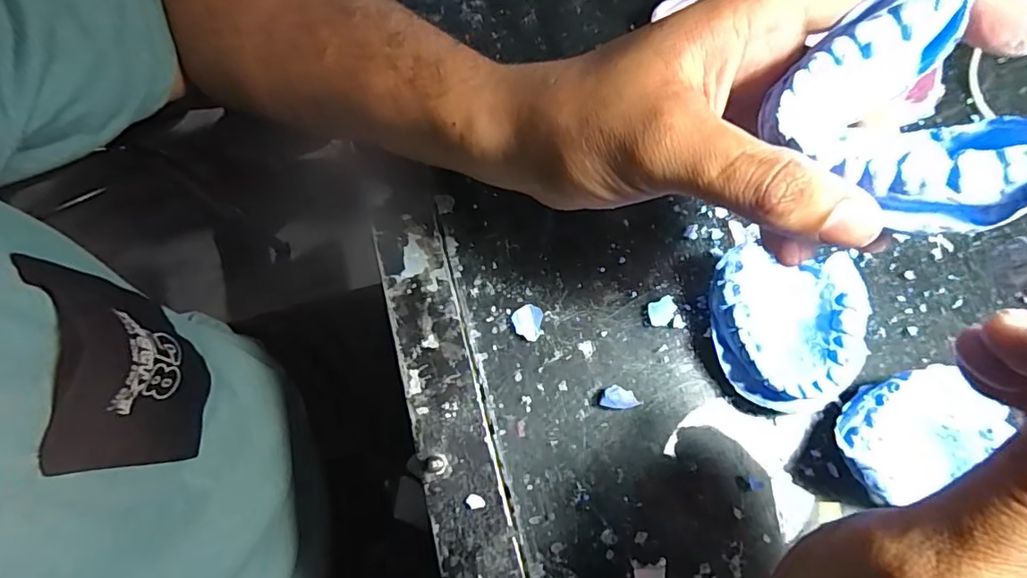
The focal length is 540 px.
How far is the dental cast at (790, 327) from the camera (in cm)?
23.9
